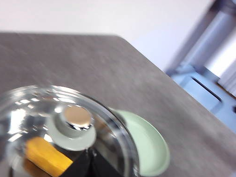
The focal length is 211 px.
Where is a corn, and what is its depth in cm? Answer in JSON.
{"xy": [47, 156], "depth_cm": 30.6}
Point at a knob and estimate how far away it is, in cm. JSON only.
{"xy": [74, 122], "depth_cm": 26.0}
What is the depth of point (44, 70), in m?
0.647
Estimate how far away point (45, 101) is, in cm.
37.4
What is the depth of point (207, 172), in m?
0.583
